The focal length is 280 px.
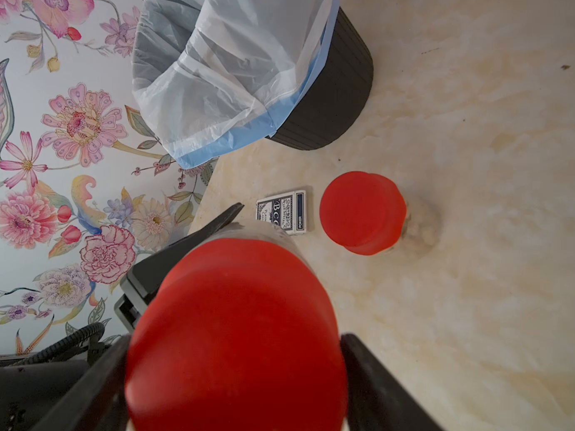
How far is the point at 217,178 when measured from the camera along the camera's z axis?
644 mm

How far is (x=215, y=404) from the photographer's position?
0.249ft

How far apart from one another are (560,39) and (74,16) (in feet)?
2.155

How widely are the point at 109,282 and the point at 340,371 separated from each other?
778 mm

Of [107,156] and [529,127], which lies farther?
[107,156]

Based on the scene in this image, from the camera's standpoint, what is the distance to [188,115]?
0.283 meters

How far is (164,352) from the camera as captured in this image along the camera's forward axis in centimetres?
7.7

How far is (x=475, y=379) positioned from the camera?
30.8cm

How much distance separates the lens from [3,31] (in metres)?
0.361

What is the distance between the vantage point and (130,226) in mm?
652

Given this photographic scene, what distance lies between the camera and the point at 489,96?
33.2cm

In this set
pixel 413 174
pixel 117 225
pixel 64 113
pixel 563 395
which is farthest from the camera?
pixel 117 225

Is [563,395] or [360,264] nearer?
[563,395]

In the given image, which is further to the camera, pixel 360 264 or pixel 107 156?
pixel 107 156

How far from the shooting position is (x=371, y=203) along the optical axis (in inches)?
10.11

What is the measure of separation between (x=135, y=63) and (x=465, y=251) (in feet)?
1.447

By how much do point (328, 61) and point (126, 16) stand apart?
0.419 metres

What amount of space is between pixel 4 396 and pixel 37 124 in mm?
495

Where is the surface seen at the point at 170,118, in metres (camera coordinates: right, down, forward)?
(-0.127, -0.099, 0.281)

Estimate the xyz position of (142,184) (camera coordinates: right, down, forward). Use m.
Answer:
(-0.352, -0.071, 0.626)

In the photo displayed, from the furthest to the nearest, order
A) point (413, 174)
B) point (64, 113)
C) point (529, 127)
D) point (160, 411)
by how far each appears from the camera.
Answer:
point (64, 113) → point (413, 174) → point (529, 127) → point (160, 411)

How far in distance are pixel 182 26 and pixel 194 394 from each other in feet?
1.475

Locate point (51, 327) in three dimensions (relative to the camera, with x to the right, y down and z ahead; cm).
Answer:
(-59.1, 26.4, 62.3)
